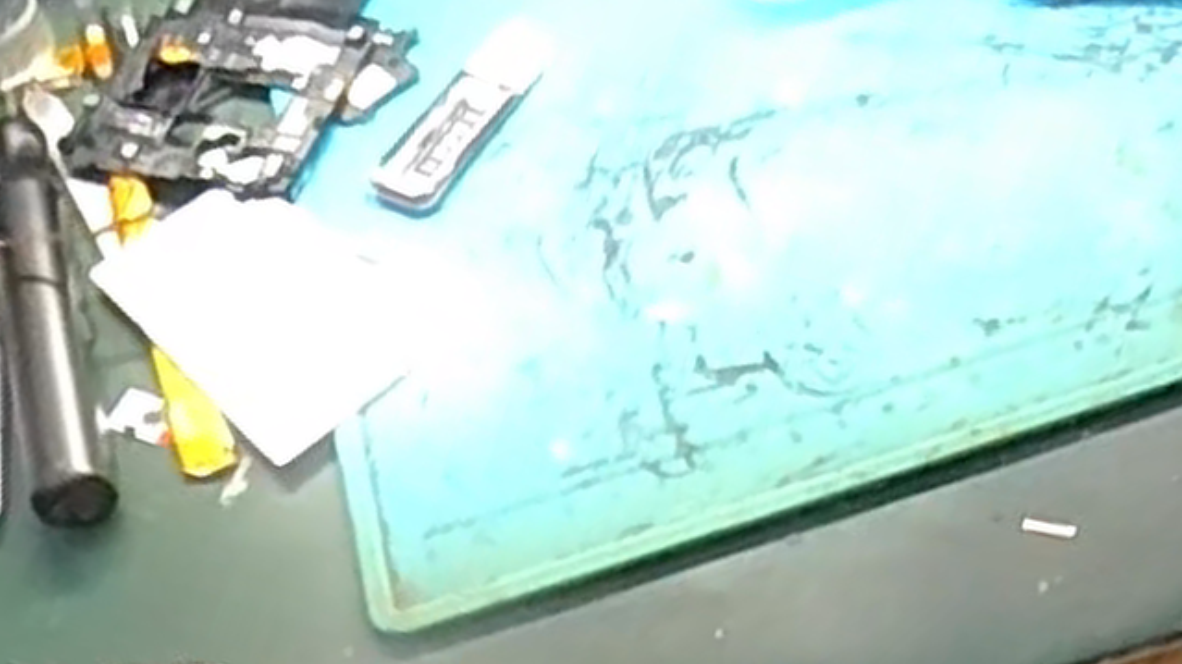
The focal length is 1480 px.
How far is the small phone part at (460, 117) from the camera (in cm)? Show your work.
Opposite edges: (533, 26), (391, 207)
Real size: about 5.9 cm
Size in the image = sqrt((533 - 391)^2 + (207 - 26)^2) = 230 px
Distance = focal length * real size / size in the image = 1480 * 5.9 / 230 = 38.0 cm
